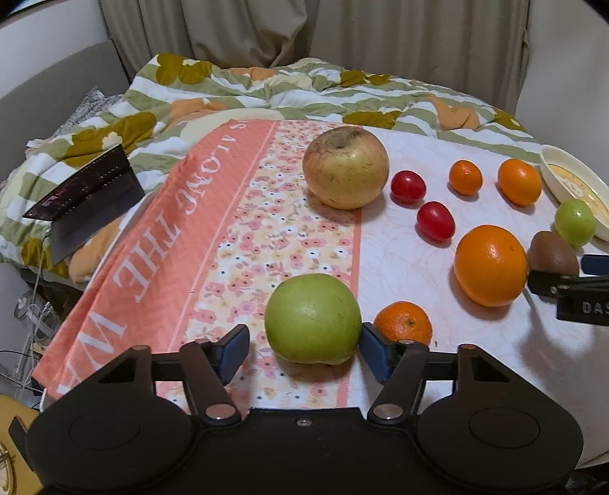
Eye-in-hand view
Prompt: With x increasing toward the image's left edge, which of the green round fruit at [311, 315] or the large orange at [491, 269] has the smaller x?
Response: The large orange

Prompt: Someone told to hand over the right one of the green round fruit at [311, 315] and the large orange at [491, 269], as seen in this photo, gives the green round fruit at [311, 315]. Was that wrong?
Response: Yes

